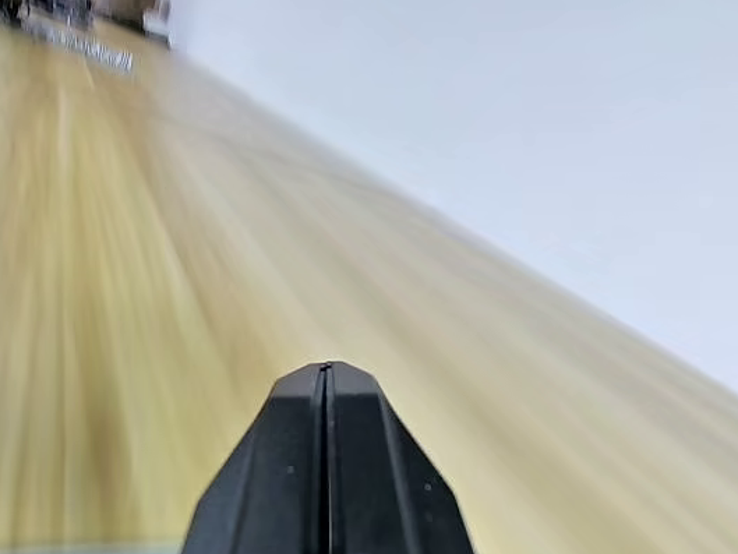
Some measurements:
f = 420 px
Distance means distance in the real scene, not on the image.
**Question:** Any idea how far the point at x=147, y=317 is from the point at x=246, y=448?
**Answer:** 7.2 inches

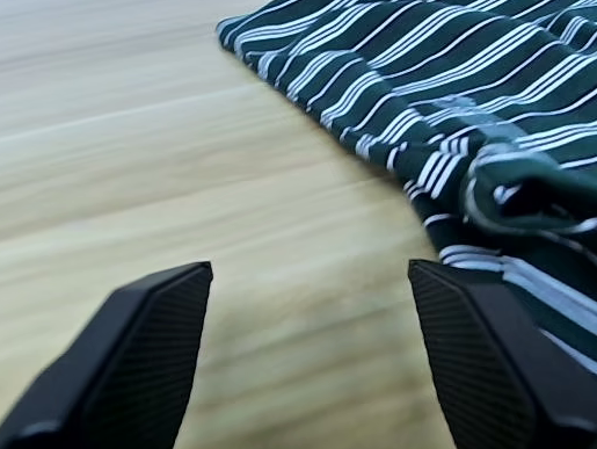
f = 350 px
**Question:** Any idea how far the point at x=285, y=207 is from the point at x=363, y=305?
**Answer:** 2.1 inches

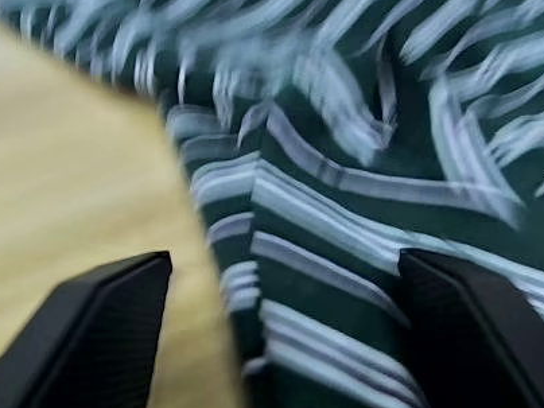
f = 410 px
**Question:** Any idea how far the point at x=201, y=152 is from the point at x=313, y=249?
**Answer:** 2.0 inches

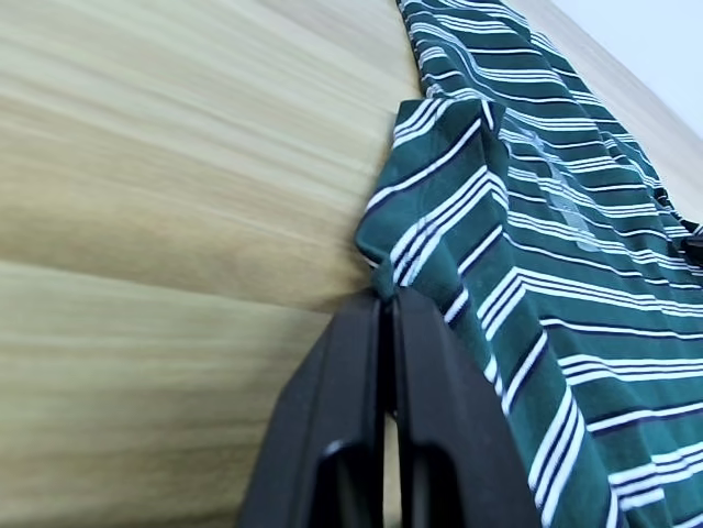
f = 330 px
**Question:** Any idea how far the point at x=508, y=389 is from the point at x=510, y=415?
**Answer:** 0.3 inches

